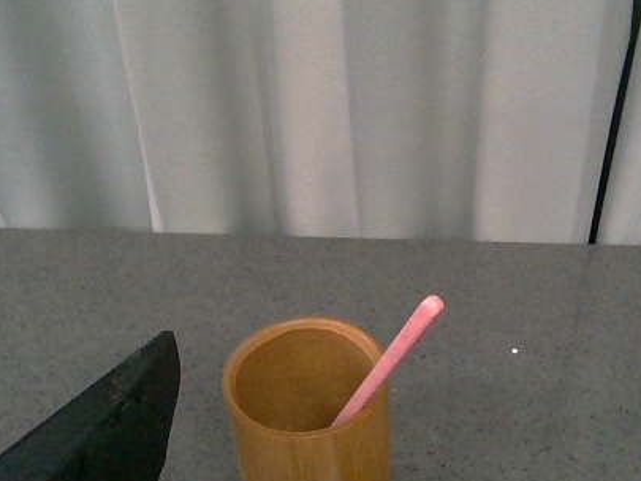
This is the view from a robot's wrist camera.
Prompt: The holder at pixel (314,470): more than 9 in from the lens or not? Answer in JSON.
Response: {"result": true}

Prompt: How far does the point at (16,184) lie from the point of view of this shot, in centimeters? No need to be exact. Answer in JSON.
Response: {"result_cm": 68}

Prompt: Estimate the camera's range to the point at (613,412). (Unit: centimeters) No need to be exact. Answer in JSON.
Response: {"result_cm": 44}

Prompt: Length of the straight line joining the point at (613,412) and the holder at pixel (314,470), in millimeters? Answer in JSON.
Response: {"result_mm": 262}

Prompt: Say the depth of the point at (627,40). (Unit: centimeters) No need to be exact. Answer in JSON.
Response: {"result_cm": 54}

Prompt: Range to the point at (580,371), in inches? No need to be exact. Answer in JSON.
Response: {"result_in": 19}

